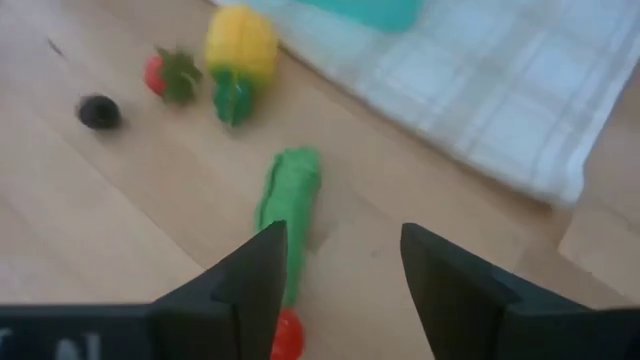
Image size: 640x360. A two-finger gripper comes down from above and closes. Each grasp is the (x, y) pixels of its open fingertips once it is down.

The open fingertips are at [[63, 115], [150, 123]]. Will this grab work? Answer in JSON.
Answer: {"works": true}

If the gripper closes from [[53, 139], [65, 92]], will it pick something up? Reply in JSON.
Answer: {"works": false, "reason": "misses"}

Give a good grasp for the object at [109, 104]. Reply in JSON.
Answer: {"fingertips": [[78, 142], [132, 97]]}

